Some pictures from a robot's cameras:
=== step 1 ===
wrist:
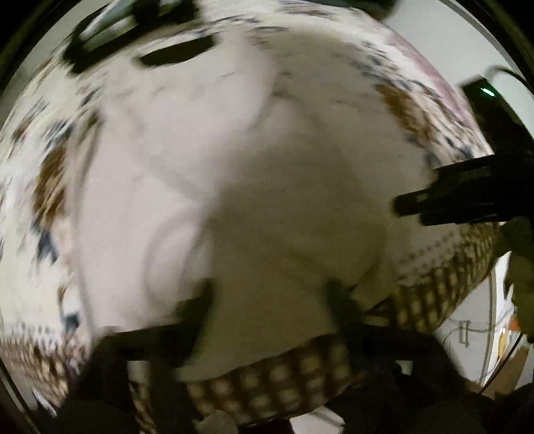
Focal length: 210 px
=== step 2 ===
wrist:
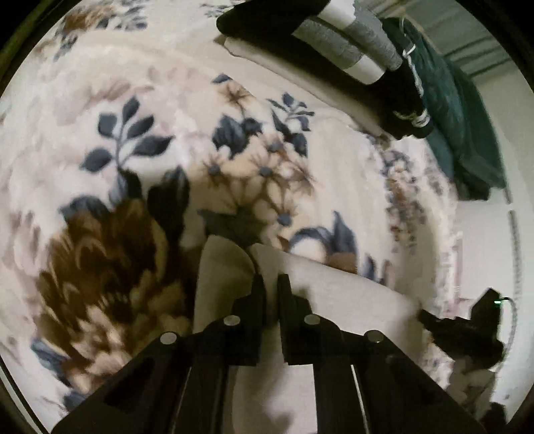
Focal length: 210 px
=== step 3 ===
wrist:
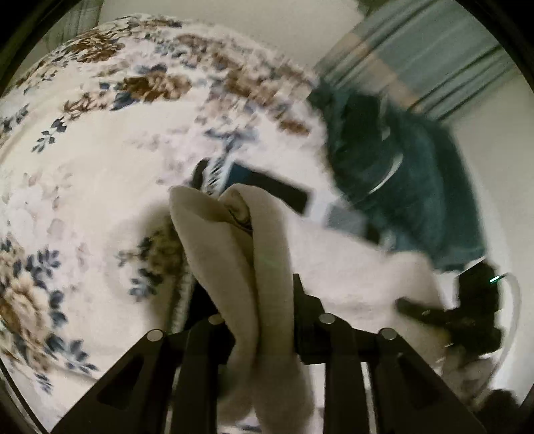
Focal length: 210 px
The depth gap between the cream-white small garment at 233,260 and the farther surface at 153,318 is 8.6 cm.
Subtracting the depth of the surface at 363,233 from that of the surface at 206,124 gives 8.0 cm.
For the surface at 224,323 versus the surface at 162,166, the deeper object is the surface at 162,166.
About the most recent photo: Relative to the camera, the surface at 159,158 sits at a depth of 24.7 cm.
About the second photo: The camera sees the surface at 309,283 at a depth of 14.4 cm.
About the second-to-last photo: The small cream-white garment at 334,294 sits 15.3 cm from the camera.
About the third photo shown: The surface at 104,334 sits 14.2 cm from the camera.
